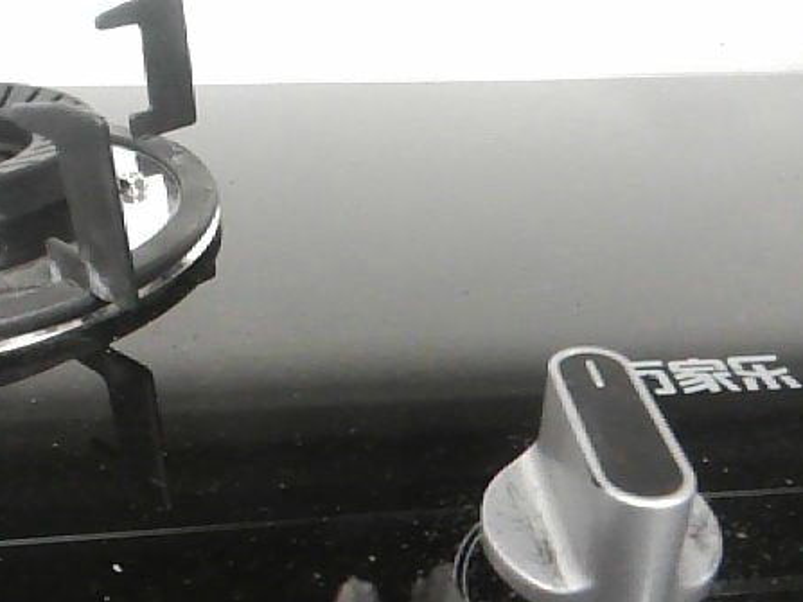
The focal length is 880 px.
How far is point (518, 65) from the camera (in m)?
0.584
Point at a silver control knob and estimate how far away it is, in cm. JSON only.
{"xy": [604, 495], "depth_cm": 14.0}
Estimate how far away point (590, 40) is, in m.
0.582
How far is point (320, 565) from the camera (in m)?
0.181
